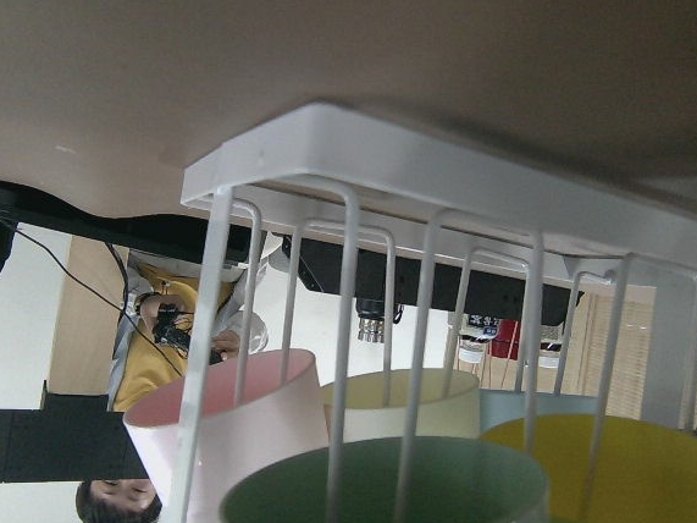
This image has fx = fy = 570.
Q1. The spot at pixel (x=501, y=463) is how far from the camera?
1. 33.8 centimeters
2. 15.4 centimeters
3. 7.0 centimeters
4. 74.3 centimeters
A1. 2

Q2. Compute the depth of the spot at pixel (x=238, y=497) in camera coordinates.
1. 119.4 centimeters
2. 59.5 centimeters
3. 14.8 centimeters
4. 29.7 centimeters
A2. 3

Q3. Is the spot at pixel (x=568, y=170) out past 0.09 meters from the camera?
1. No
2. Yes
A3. 2

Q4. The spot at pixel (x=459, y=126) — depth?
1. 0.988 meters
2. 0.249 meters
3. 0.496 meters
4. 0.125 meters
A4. 4

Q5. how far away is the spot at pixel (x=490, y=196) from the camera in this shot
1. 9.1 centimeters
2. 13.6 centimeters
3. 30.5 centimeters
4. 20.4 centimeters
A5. 2

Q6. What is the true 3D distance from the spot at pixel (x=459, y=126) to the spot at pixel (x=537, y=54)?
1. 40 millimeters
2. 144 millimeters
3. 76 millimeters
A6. 1

